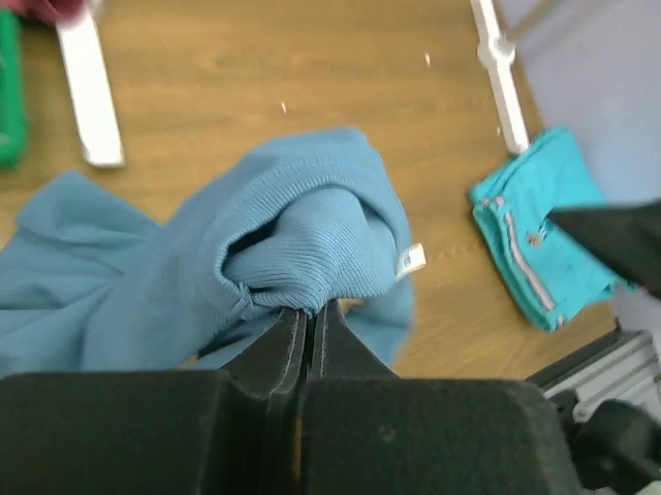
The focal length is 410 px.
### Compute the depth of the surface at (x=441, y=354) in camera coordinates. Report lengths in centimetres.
49.5

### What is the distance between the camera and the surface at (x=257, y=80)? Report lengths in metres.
0.467

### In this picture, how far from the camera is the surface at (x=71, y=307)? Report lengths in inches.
12.3

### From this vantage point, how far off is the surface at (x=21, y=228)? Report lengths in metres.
0.323

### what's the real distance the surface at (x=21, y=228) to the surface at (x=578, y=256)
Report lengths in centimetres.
69.3

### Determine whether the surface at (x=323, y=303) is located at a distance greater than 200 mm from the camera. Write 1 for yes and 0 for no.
0

